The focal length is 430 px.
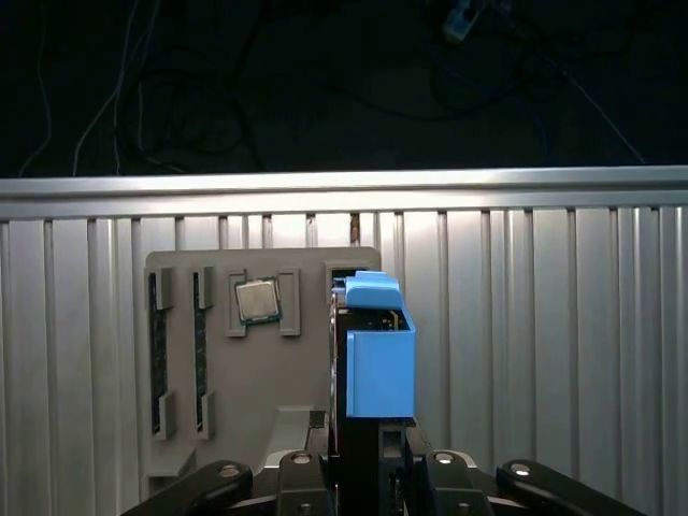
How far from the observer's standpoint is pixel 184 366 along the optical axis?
1.225 ft

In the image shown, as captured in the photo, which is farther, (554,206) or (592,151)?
(592,151)

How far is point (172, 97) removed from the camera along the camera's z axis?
1193 millimetres

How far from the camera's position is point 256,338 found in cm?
37.6

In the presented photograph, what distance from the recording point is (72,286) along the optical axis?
1.254 ft

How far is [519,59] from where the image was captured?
1213 millimetres

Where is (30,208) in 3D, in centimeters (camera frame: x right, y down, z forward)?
(-28.4, -5.1, 38.1)

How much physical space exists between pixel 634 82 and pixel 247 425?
142.2cm

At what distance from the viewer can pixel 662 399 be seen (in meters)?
0.39

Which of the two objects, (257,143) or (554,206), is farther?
(257,143)

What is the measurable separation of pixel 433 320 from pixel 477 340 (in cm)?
4.4

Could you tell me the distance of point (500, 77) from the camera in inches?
47.72

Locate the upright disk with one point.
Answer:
[381, 372]

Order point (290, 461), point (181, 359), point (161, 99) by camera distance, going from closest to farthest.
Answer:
point (290, 461) < point (181, 359) < point (161, 99)

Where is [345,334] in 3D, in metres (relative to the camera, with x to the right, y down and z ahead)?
(0.000, 0.020, 0.123)

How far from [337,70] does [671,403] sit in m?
1.10

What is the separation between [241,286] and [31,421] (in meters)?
0.23

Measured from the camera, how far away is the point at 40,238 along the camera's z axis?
0.38m

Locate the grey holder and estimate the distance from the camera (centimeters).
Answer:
(253, 366), 37.6 centimeters
